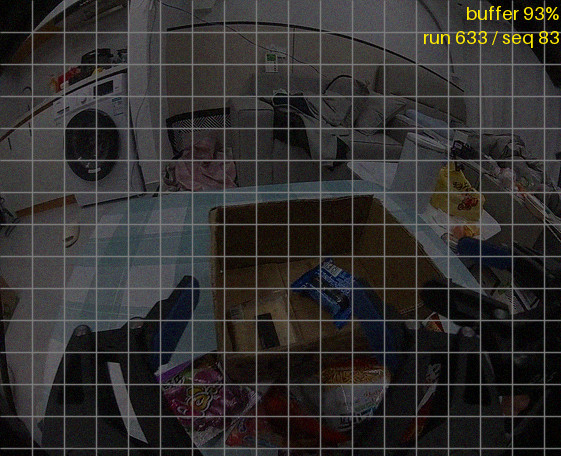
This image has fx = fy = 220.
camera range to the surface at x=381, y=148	136.0 cm.
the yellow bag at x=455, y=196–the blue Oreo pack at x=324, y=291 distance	71.8 cm.
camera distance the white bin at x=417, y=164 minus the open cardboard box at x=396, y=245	31.7 cm.
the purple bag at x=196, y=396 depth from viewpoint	13.1 cm.
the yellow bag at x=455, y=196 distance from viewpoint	57.8 cm.
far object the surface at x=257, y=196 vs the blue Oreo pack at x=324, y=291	The surface at x=257, y=196.
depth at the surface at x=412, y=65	172.7 cm.
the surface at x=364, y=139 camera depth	135.9 cm.
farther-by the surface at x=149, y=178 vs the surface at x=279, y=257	101.5 cm.
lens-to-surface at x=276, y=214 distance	24.8 cm.
